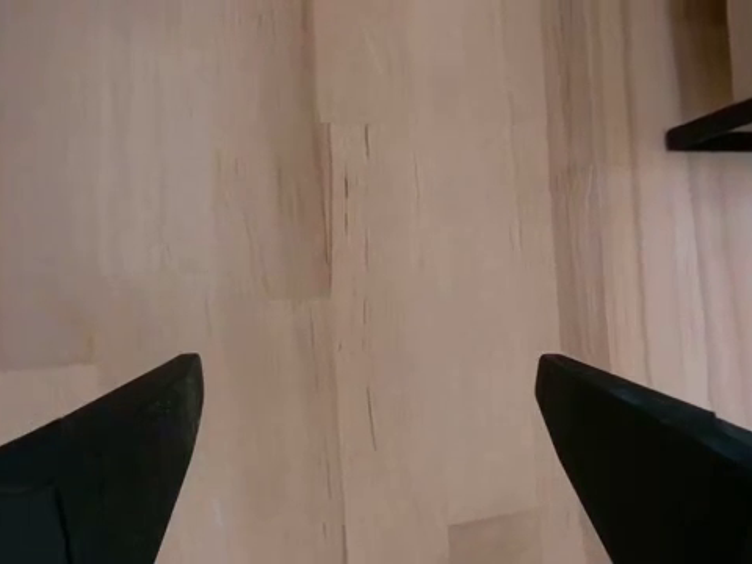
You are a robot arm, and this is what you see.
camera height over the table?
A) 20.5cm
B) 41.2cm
A)
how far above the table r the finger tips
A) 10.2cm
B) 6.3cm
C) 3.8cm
A)
